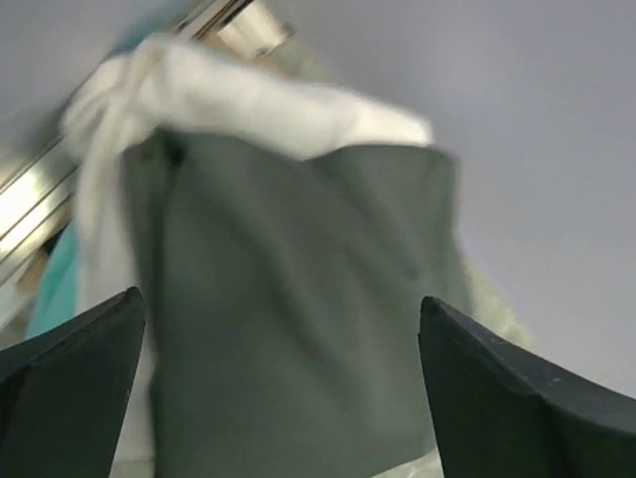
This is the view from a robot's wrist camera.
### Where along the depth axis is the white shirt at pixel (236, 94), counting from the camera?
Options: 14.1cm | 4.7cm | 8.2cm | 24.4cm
24.4cm

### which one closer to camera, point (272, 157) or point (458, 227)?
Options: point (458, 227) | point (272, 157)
point (272, 157)

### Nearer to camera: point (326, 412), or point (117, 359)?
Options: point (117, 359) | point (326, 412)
point (117, 359)

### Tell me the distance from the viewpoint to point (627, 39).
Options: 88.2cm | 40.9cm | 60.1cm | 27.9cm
27.9cm

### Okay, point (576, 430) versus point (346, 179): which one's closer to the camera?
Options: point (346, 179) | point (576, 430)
point (576, 430)

